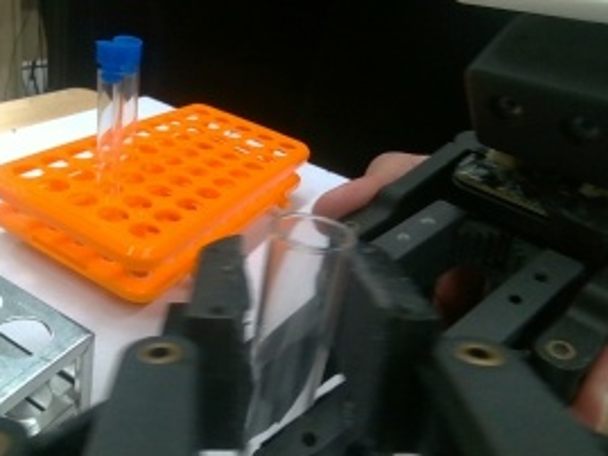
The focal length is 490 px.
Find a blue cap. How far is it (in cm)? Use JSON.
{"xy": [118, 50], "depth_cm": 26.8}
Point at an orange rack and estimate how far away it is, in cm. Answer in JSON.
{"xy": [206, 174], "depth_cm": 34.7}
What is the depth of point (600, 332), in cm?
10.2
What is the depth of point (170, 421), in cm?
5.8
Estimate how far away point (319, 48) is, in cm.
106.6
